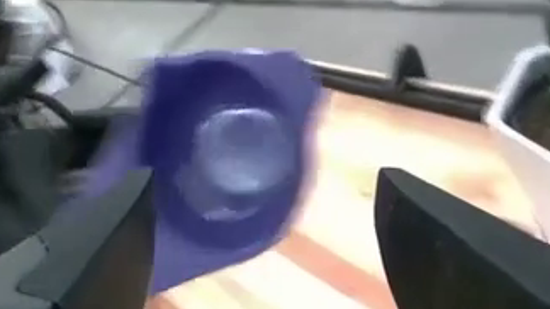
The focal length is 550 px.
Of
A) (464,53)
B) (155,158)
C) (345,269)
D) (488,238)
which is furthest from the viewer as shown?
(464,53)

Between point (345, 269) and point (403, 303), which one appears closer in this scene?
point (403, 303)

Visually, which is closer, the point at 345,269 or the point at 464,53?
the point at 345,269

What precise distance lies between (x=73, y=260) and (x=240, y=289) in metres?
0.501

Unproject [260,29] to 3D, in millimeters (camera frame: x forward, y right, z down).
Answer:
(2782, -79, -640)

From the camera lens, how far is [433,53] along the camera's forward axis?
2105 mm

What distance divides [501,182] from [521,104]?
0.141m

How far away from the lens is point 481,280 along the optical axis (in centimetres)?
7.6

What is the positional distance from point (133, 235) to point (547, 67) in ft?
1.222

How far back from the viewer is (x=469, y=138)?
569 millimetres

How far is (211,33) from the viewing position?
9.720 feet

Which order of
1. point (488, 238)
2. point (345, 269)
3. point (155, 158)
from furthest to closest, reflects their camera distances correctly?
point (345, 269) > point (155, 158) > point (488, 238)

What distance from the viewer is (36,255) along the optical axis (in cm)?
6.8

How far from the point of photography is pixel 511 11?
2.130m

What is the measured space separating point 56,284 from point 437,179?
52.0 centimetres

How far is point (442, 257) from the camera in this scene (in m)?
0.085

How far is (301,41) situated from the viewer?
253.5cm

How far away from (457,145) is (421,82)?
93mm

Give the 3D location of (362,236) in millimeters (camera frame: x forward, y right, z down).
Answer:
(538, 80, 76)

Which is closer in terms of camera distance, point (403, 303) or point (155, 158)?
point (403, 303)

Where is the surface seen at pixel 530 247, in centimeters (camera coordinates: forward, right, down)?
(7.8, 3.3, 1.2)

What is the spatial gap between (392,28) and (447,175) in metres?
1.903

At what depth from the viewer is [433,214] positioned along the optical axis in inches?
3.43
